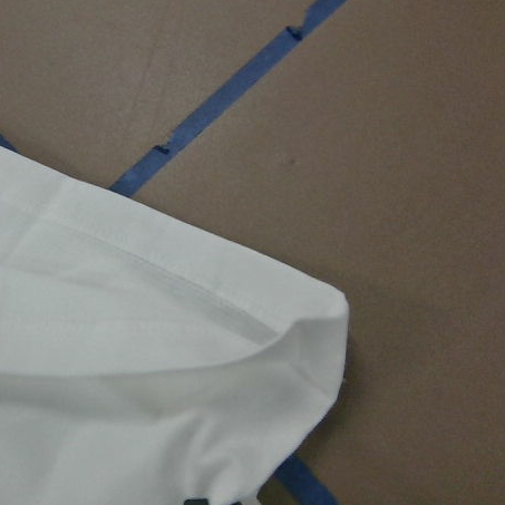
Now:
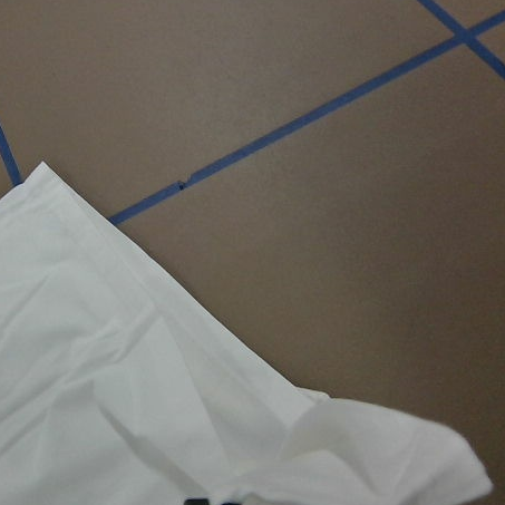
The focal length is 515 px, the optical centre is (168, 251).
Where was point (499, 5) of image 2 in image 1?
out of view
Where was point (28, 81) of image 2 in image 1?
out of view
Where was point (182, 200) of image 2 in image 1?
[309, 57]
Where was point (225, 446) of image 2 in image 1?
out of view
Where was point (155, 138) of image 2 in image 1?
out of view
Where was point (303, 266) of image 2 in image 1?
out of view
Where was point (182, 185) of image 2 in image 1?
[296, 33]
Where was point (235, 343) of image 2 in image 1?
out of view
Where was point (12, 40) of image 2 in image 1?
out of view
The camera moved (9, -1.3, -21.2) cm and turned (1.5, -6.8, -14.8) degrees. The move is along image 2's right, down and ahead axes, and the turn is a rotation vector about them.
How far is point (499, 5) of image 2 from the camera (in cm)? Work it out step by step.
In image 1: out of view, so can't triangulate
Depth: about 43.2 cm
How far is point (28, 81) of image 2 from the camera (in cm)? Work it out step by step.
In image 1: out of view, so can't triangulate
Depth: about 52.0 cm
